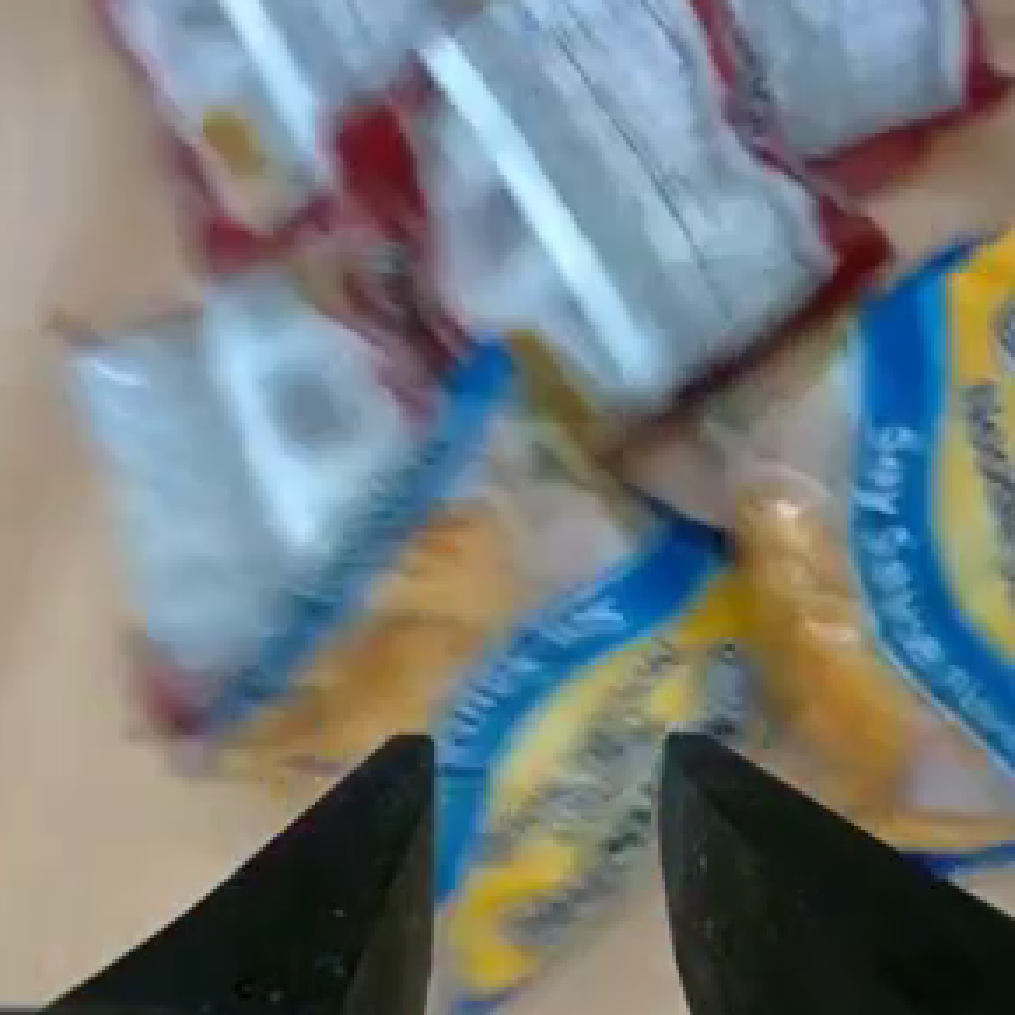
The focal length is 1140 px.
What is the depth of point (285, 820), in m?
0.331
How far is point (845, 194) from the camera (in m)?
0.310
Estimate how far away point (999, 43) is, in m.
0.312
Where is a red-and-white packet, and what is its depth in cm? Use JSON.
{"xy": [631, 246], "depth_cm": 29.0}
